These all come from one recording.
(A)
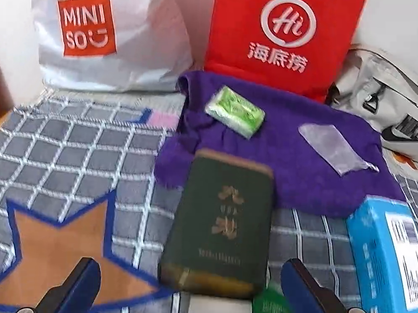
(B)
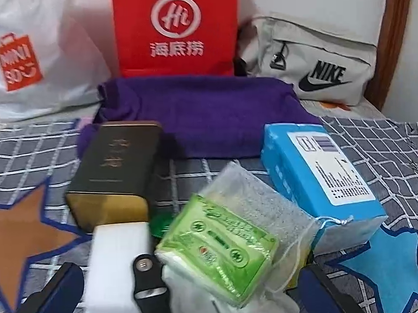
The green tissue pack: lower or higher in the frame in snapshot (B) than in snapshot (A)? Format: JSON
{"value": "lower"}
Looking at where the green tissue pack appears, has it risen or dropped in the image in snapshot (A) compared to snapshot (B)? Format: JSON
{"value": "risen"}
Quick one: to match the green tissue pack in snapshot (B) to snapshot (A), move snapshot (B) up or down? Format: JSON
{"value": "up"}
